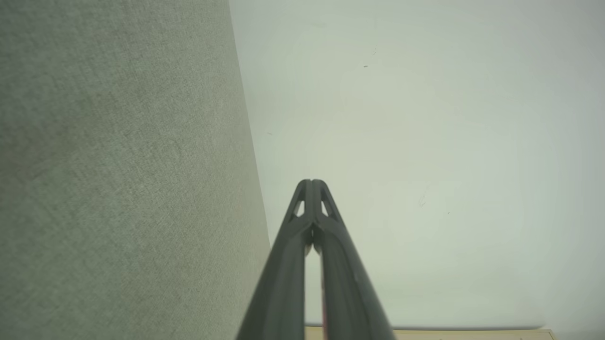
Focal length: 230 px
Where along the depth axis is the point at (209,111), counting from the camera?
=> 27.0 cm.
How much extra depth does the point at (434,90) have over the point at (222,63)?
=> 16.9 cm.
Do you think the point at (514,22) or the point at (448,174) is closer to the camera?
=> The point at (514,22).
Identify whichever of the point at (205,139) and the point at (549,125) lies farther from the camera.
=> The point at (549,125).
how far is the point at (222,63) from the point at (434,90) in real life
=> 42.9 cm.
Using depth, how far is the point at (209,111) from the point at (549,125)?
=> 70.9 cm.
